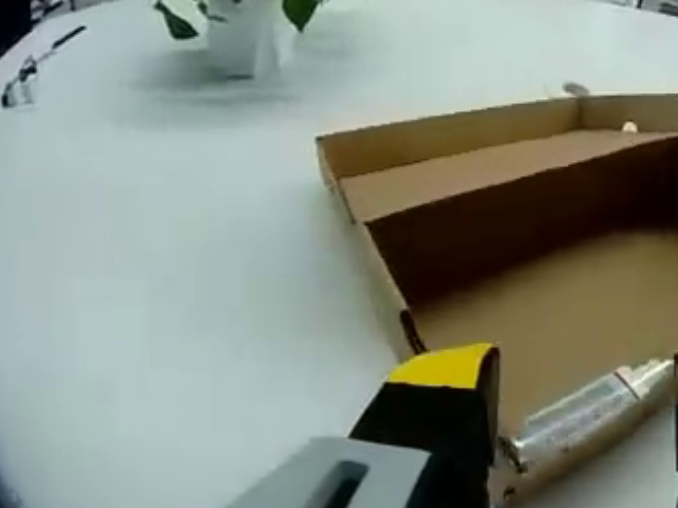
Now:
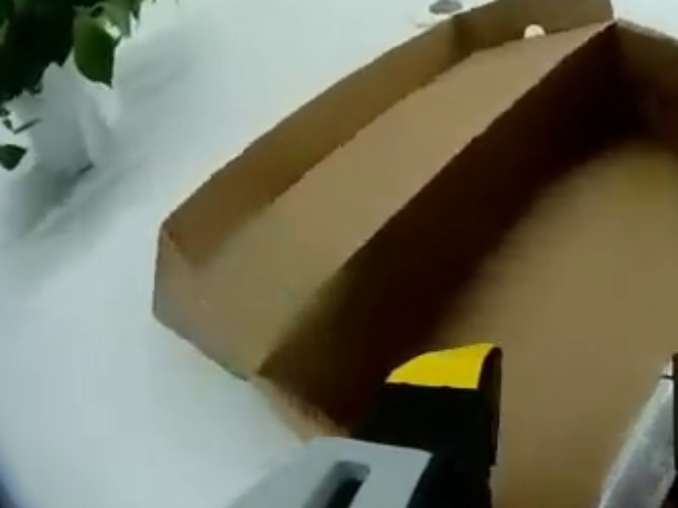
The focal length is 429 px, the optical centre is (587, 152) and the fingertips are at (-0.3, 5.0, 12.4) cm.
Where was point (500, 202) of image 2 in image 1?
[554, 228]
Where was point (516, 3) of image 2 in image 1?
[624, 101]
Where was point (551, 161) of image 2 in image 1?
[603, 220]
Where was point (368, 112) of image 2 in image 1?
[479, 143]
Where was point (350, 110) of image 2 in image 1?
[463, 138]
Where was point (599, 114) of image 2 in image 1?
[655, 202]
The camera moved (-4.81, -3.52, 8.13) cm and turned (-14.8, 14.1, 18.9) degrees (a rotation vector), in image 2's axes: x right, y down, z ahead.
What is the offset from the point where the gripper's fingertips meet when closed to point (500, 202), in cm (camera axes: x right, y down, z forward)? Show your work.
Same point in image 1: (554, 228)
Lens distortion: small
Without the rotation = (554, 228) rotated by (14.8, -14.1, -18.9) degrees = (456, 143)
Parallax in y = 143 - 202 = -59 px
Pixels from centre = 143 - 152 = -9 px
Depth = (focal length * move down - pixels from centre * move ahead) / parallax = (429 * (-3.52) - (-9) * 8.13) / (-59) = (-1510.08 - (-73.17)) / (-59) = -1436.91 / (-59) = 24.4 cm
Right of the camera = (x - centre x) * depth / focal length = (500 - 587) * 24.4 / 429 = -4.9 cm
Down from the camera = (y - centre y) * depth / focal length = (202 - 152) * 24.4 / 429 = 2.8 cm
Offset = (right, down, depth) - fingertips = (-4.9, 2.8, 24.4) - (-0.3, 5.0, 12.4) = (-4.6, -2.2, 12.0) cm
If I closed now, would that point be between the fingertips? no
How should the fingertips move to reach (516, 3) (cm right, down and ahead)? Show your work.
Same point in image 1: (624, 101)
Lens distortion: too large to triangulate
Depth by eye: about 32.6 cm
Right of the camera: about -5.7 cm
Down from the camera: about -12.0 cm
Offset = (right, down, depth) - fingertips = (-5.7, -12.0, 32.6) - (-0.3, 5.0, 12.4) = (-5.4, -17.0, 20.2) cm
If I closed now, would that point be between the fingertips? no
